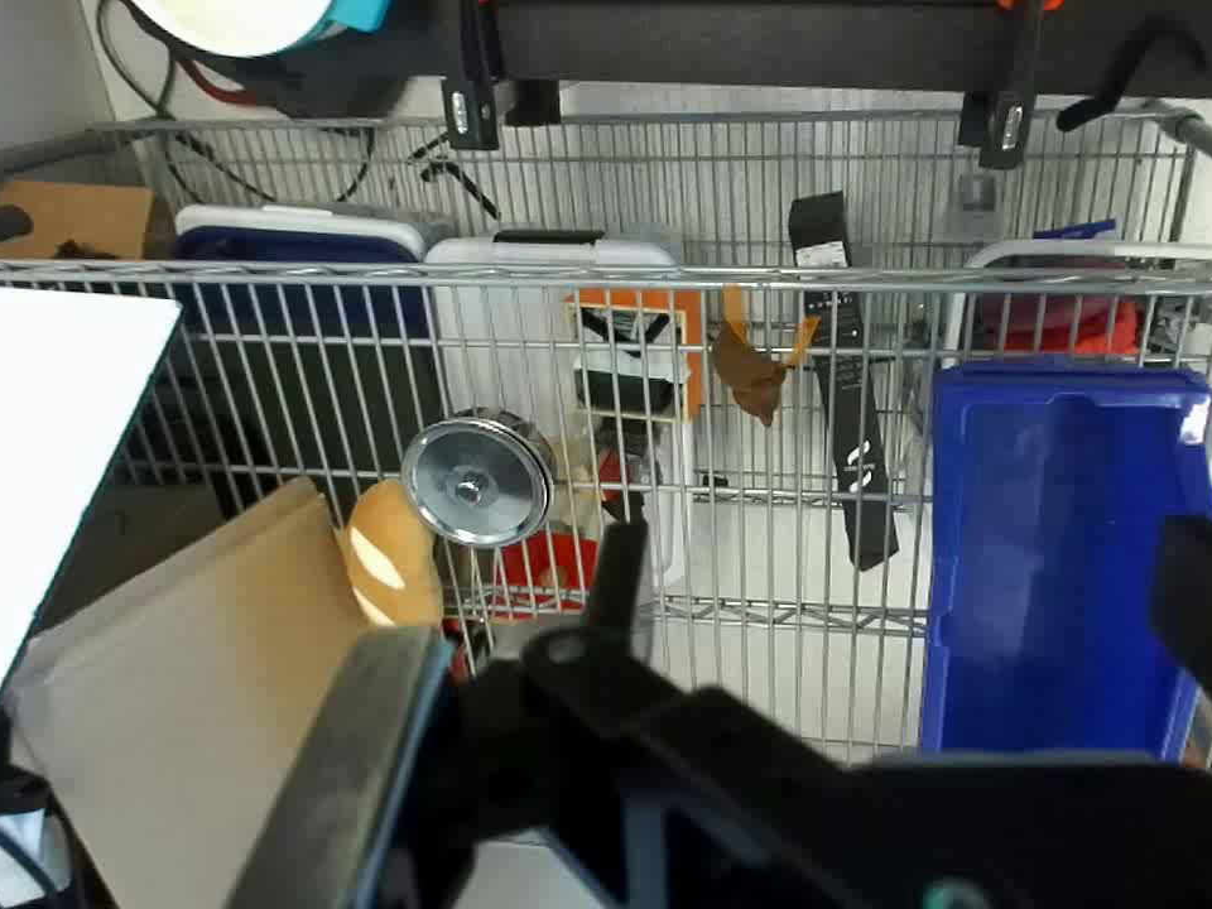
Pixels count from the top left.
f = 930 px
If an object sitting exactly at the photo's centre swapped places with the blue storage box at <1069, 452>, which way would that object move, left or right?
right
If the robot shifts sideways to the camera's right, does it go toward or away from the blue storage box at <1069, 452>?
toward
